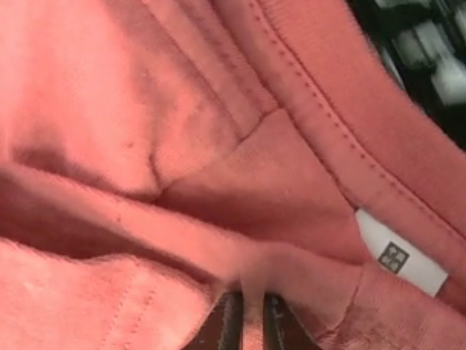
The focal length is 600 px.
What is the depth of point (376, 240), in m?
0.129
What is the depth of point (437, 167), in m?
0.122
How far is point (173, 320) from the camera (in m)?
0.144
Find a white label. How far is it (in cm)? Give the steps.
Position in the image: (393, 251)
Edges: (359, 228), (440, 286)
Size in the image = √((440 - 359)² + (286 - 228)²) = 100 px
Physical size ≈ 2.1 cm
Distance from the camera = focal length × physical size / size in the image = 600 × 2.1 / 100 = 12.6 cm
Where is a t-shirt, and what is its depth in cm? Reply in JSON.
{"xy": [124, 110], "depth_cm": 13.0}
